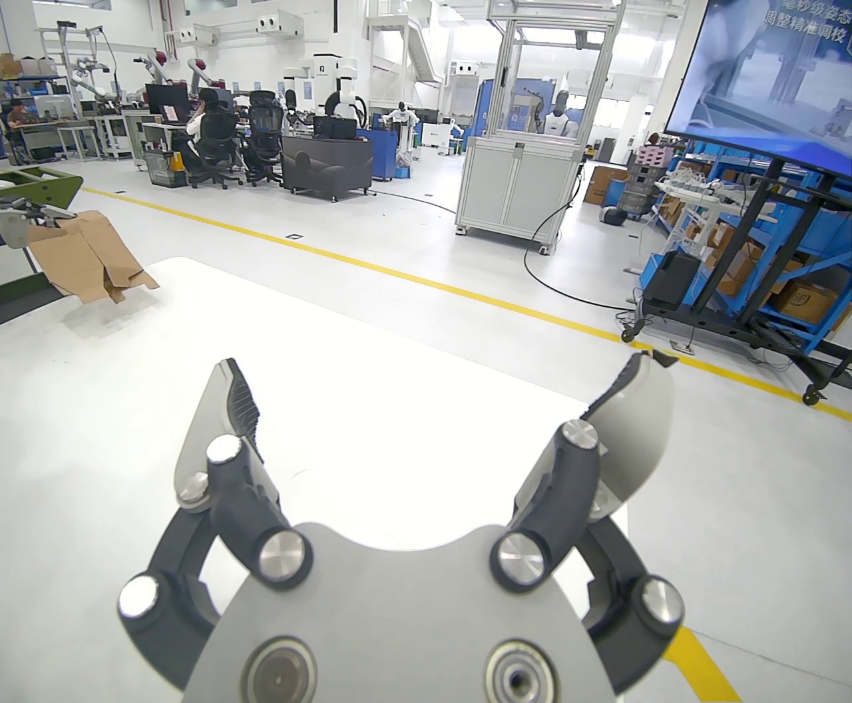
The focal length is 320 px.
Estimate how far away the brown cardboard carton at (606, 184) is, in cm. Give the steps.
Actual size: about 58.8 cm
Edges: (600, 204), (612, 167)
Size in pixels = sqrt((612 - 600)^2 + (204 - 167)^2) = 39 px
Depth = focal length * actual size / size in pixels = 320 * 58.8 / 39 = 482.5 cm
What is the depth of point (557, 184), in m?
2.72
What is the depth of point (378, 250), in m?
2.52
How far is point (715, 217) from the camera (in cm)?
182.1
